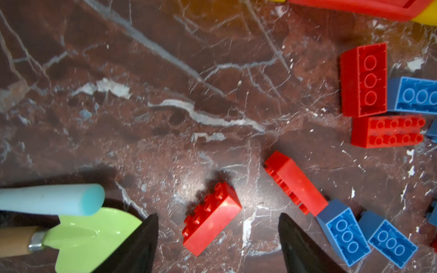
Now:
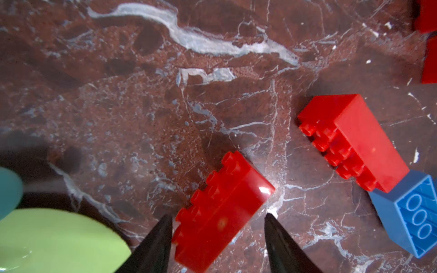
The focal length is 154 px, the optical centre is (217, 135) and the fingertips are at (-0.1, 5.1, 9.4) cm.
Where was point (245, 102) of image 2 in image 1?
[231, 152]
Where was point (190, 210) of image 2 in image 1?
[193, 217]
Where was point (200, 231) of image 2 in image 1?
[197, 230]
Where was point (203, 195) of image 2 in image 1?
[201, 208]
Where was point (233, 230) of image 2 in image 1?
[217, 232]
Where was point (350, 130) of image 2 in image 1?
[287, 178]
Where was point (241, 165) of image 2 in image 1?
[223, 192]
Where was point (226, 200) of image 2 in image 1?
[213, 213]
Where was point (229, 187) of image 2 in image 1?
[216, 206]
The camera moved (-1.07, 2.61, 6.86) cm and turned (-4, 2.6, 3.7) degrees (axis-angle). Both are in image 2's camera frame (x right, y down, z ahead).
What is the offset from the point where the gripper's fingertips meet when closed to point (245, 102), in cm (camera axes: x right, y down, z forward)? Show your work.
Same point in image 1: (231, 152)
Lens distortion: small
Without the rotation = (231, 152) rotated by (4, -2.6, -3.7) degrees = (225, 140)
Parallax in y = 140 - 102 = 38 px
Pixels from centre = 140 - 135 = 5 px
Depth = (focal length * move down - pixels from centre * move ahead) / parallax = (154 * 2.61 - 5 * 6.86) / 38 = (401.94 - 34.3) / 38 = 367.64 / 38 = 9.7 cm
Right of the camera = (x - centre x) * depth / focal length = (245 - 217) * 9.7 / 154 = 1.8 cm
Down from the camera = (y - centre y) * depth / focal length = (102 - 135) * 9.7 / 154 = -2.1 cm
Offset = (right, down, depth) - fingertips = (1.8, -2.1, 9.7) - (-0.1, 5.1, 9.4) = (1.9, -7.2, 0.3) cm
Between the fingers? no
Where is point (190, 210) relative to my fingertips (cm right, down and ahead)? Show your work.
Same point in image 1: (193, 217)
Lens distortion: small
Without the rotation = (193, 217) rotated by (4, -2.6, -3.7) degrees = (192, 206)
Parallax in y = 206 - 210 = -4 px, too small to triangulate
Depth by eye ≈ 9.7 cm
Right of the camera ≈ -1.7 cm
Down from the camera ≈ 4.4 cm
Offset = (right, down, depth) - fingertips = (-1.7, 4.4, 9.7) - (-0.1, 5.1, 9.4) = (-1.6, -0.7, 0.3) cm
Between the fingers? maybe
